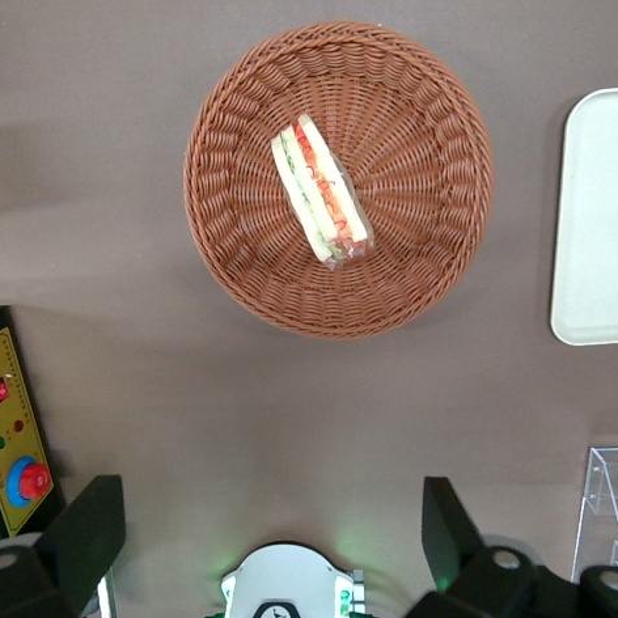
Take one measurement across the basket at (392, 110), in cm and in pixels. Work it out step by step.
Physical size ~ 28.9 cm
Edge pixels: (185, 180), (491, 180)
Size in the image = 491 - 185 = 306 px
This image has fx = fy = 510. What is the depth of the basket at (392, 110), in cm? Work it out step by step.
Depth = focal length * physical size / size in the image = 510 * 28.9 / 306 = 48.2 cm
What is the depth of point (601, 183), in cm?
51.7
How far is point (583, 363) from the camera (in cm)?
59.0
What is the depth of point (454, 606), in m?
0.08
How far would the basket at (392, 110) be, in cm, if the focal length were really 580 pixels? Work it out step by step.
Depth = focal length * physical size / size in the image = 580 * 28.9 / 306 = 54.8 cm
